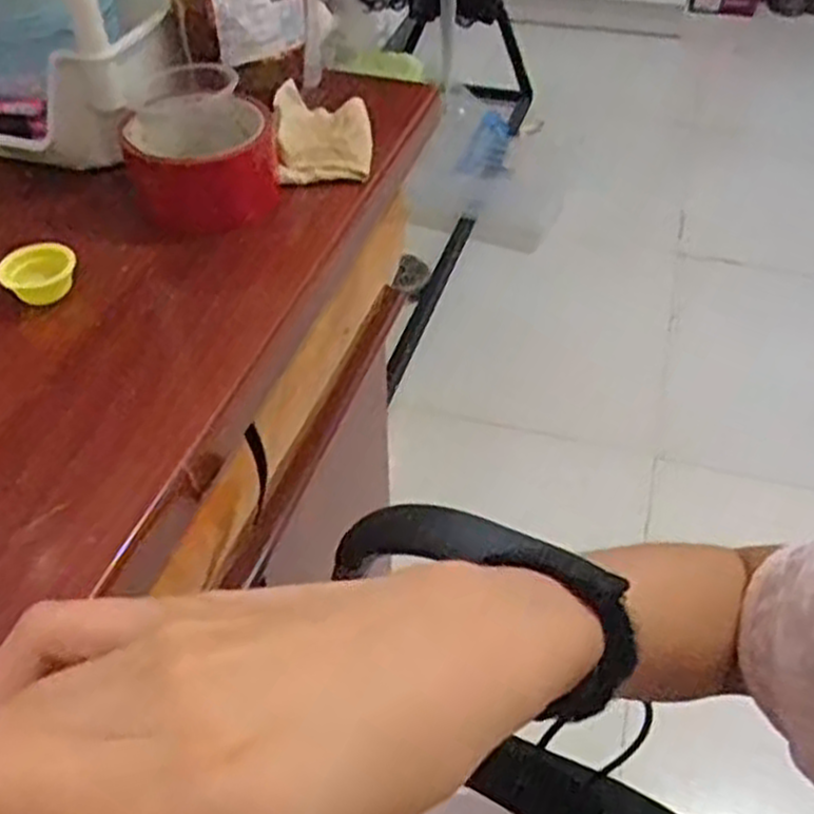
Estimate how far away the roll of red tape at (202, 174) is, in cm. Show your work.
Edges: (124, 162), (277, 162)
Physical size ≈ 9.1 cm
Apparent size = 277 - 124 = 153 px
Focal length ≈ 840 px
Distance from the camera = focal length · physical size / apparent size = 840 · 9.1 / 153 = 50.0 cm
